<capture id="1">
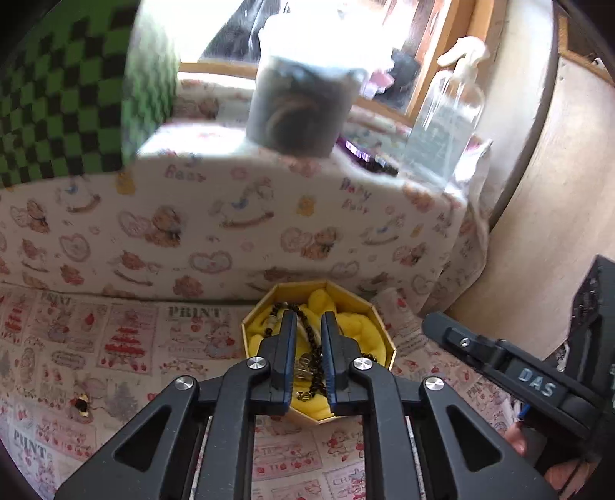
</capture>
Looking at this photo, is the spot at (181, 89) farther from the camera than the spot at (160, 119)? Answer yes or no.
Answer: Yes
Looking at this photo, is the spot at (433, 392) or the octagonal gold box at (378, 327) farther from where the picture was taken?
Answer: The octagonal gold box at (378, 327)
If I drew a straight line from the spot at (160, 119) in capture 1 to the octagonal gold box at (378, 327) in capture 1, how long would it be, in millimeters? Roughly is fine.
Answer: ~260 mm
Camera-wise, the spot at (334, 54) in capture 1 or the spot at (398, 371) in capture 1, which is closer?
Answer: The spot at (334, 54) in capture 1
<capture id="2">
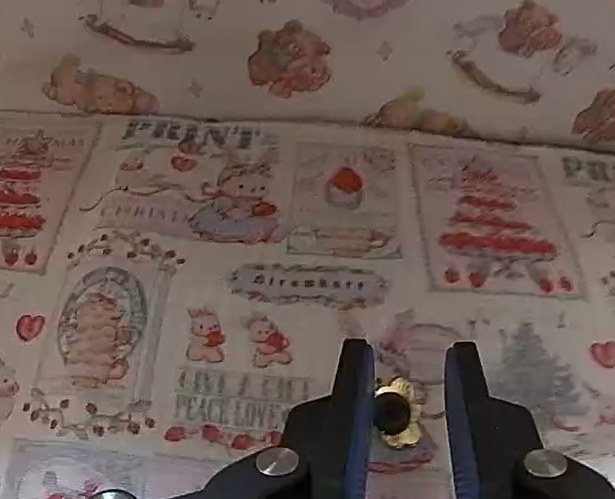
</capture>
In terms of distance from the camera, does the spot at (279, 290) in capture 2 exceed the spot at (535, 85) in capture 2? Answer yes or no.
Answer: No
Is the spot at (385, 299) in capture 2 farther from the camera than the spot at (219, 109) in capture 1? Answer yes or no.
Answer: No
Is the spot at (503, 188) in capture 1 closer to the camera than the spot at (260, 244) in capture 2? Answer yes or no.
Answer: No
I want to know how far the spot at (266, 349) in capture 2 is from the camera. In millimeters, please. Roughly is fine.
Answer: ~148 mm
